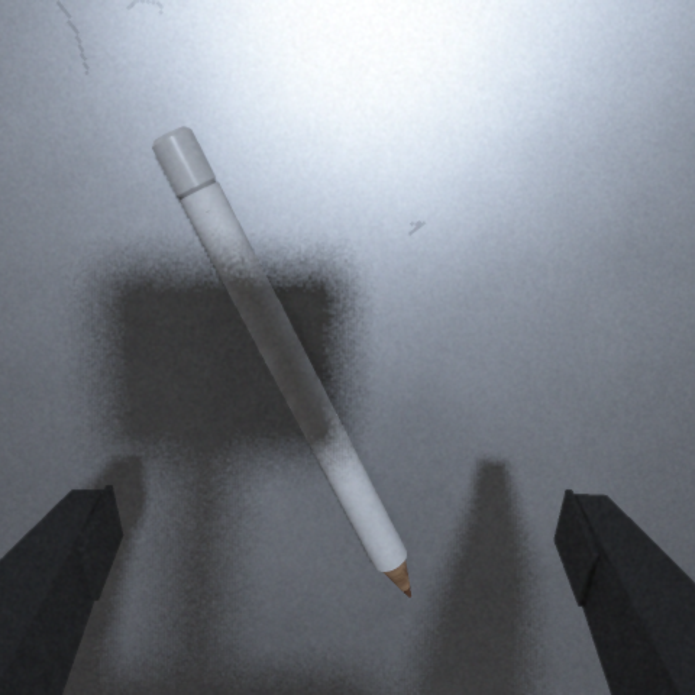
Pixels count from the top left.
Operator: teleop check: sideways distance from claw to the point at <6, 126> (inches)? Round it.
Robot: left 3in
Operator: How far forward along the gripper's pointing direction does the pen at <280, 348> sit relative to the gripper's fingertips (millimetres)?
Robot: roughly 35mm
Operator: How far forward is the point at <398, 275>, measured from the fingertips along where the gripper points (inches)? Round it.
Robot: roughly 2in
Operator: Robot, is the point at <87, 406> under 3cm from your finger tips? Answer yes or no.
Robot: no
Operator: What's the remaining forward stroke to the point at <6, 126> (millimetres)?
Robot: roughly 51mm
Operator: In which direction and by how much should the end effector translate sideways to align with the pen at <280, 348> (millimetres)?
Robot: left 13mm
